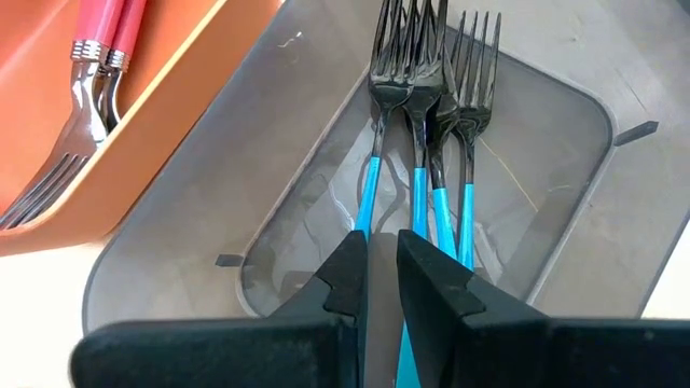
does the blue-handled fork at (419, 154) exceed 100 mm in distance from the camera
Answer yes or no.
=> Yes
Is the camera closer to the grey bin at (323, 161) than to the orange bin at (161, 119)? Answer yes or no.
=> No
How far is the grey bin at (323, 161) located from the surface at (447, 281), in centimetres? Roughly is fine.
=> About 12 cm
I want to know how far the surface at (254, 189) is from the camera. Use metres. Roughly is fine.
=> About 0.18 m
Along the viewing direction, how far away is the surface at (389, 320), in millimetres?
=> About 159 mm
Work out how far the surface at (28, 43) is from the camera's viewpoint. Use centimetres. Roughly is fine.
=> About 20 cm
